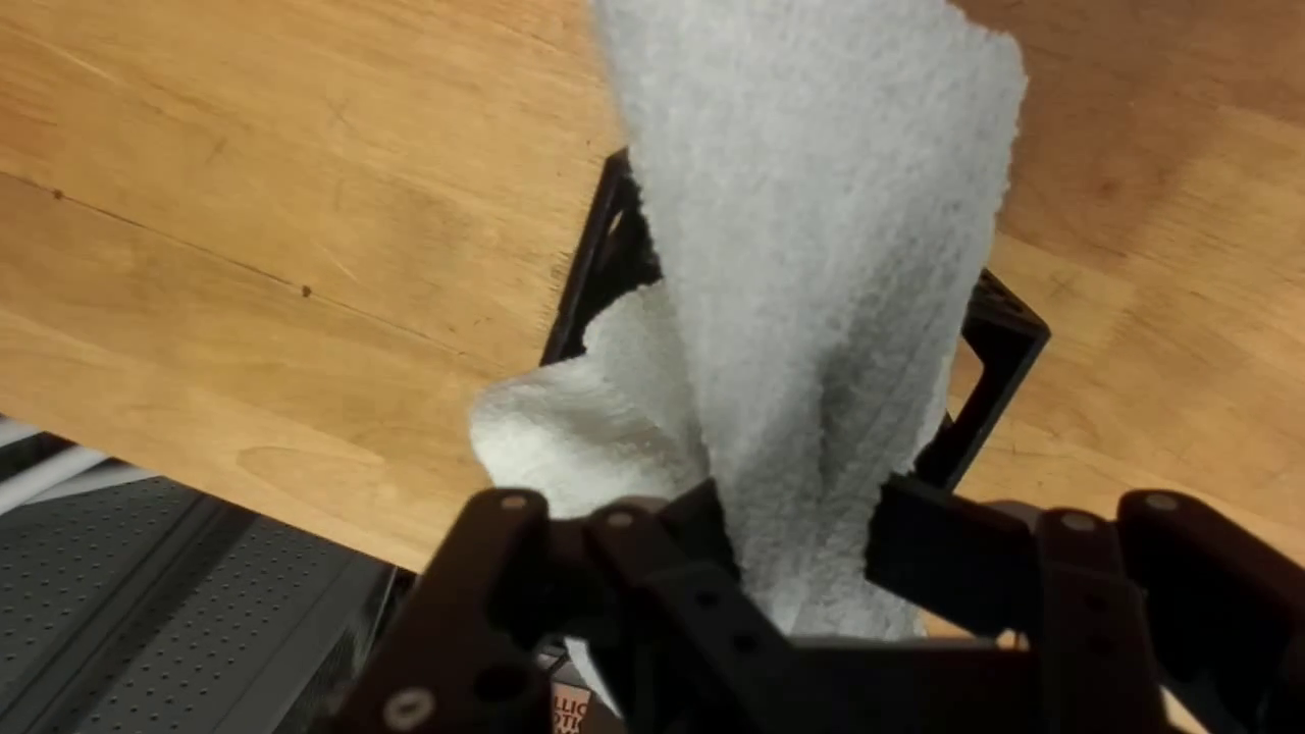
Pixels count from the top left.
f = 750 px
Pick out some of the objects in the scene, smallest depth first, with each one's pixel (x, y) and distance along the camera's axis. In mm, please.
1. gray perforated metal panel: [194, 646], 980 mm
2. gray perforated metal panel: [56, 557], 999 mm

